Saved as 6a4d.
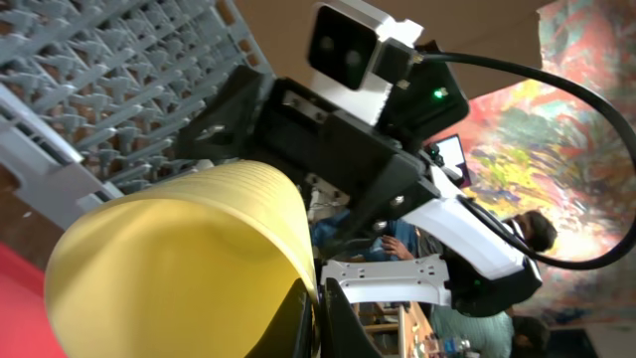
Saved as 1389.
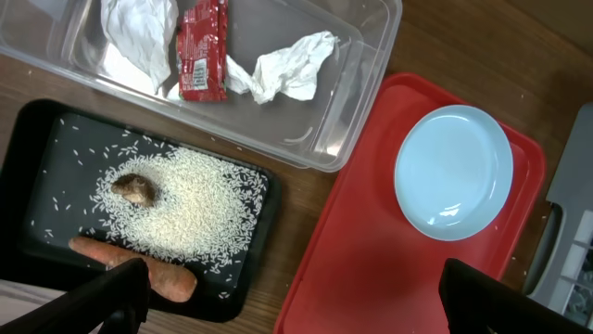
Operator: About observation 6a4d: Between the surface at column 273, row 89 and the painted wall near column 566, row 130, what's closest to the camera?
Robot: surface at column 273, row 89
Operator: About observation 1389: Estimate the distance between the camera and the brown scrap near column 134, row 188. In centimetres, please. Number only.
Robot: 31.9
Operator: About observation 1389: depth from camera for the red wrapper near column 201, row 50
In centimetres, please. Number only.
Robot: 32.6
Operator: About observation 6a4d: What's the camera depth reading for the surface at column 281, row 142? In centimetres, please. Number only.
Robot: 22.4
